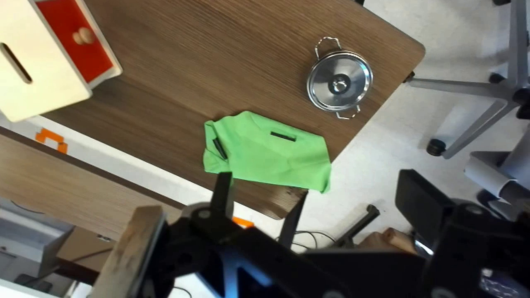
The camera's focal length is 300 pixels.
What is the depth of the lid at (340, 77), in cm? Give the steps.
Physical span ≈ 10.0 cm
Endpoints: (322, 109), (355, 54)
Span in the image = √((355 − 322)² + (109 − 54)²) = 64 px
Distance = focal length × physical span ÷ span in the image = 300 × 10.0 ÷ 64 = 46.9 cm
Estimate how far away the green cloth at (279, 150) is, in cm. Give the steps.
Physical span ≈ 23.9 cm
Endpoints: (206, 138), (328, 159)
Span in the image = √((328 − 206)² + (159 − 138)²) = 124 px
Distance = focal length × physical span ÷ span in the image = 300 × 23.9 ÷ 124 = 57.8 cm
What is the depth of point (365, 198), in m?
1.50
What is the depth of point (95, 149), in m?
1.49
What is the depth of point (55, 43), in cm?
38.8
